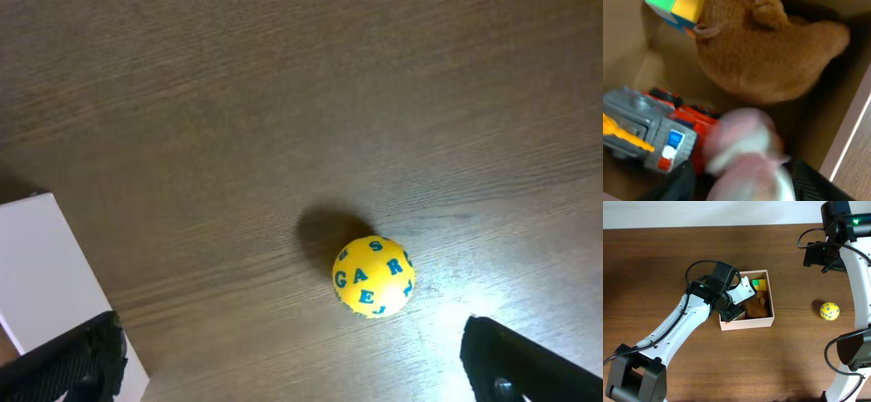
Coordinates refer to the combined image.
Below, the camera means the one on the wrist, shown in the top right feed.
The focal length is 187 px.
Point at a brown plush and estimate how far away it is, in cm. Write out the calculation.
Pixel: (761, 52)
Opposite edges: (696, 25), (820, 73)
Size in pixels = sqrt((820 - 696)^2 + (73 - 25)^2) = 133 px
Physical size ≈ 10.2 cm
Distance from the camera = focal length * physical size / size in pixels = 187 * 10.2 / 133 = 14.3 cm
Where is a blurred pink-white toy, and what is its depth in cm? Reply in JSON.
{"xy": [744, 146], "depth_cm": 14.2}
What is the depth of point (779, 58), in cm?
13.6
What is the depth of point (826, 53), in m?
0.134
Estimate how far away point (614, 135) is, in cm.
13.2
